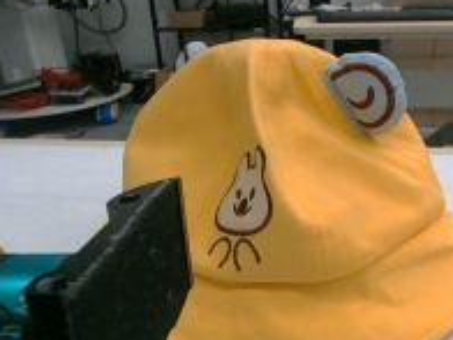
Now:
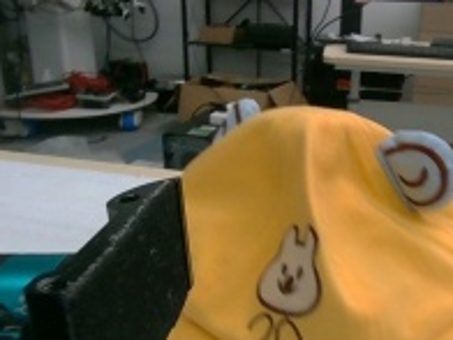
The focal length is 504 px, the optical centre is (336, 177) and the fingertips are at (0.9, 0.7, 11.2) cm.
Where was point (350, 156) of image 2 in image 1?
[297, 82]
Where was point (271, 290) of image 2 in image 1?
[227, 215]
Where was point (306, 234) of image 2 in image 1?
[256, 156]
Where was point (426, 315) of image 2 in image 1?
[381, 227]
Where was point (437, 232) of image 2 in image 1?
[391, 152]
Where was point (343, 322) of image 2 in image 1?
[296, 234]
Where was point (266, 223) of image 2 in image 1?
[220, 154]
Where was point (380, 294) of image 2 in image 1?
[332, 208]
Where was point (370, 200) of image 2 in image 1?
[321, 124]
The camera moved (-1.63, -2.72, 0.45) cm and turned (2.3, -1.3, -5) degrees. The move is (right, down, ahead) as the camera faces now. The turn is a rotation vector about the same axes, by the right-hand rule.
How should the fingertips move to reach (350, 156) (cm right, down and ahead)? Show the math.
In image 1: (297, 82)
Lens distortion: small
Corrected for the turn = (297, 82) rotated by (-2.3, 1.3, 5) degrees = (316, 100)
Shift in y = 100 − 156 = -56 px
Pixels from centre = 100 − 177 = -77 px
Depth = (focal length × move down − pixels from centre × move ahead) / shift = (504 × (-2.72) − (-77) × 0.45) / (-56) = (-1370.88 − (-34.65)) / (-56) = -1336.23 / (-56) = 23.9 cm
Right of the camera = (x − centre x) × depth / focal length = (350 − 336) × 23.9 / 504 = 0.7 cm
Down from the camera = (y − centre y) × depth / focal length = (156 − 177) × 23.9 / 504 = -1.0 cm
Offset = (right, down, depth) − fingertips = (0.7, -1.0, 23.9) − (0.9, 0.7, 11.2) = (-0.2, -1.7, 12.7) cm
Between the fingers? no
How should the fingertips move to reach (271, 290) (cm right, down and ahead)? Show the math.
In image 1: (227, 215)
Lens distortion: small
Corrected for the turn = (227, 215) rotated by (-2.3, 1.3, 5) degrees = (235, 226)
Shift in y = 226 − 290 = -64 px
Pixels from centre = 226 − 177 = 49 px
Depth = (focal length × move down − pixels from centre × move ahead) / shift = (504 × (-2.72) − 49 × 0.45) / (-64) = (-1370.88 − 22.05) / (-64) = -1392.93 / (-64) = 21.8 cm
Right of the camera = (x − centre x) × depth / focal length = (271 − 336) × 21.8 / 504 = -2.8 cm
Down from the camera = (y − centre y) × depth / focal length = (290 − 177) × 21.8 / 504 = 4.9 cm
Offset = (right, down, depth) − fingertips = (-2.8, 4.9, 21.8) − (0.9, 0.7, 11.2) = (-3.7, 4.2, 10.6) cm
Between the fingers? no
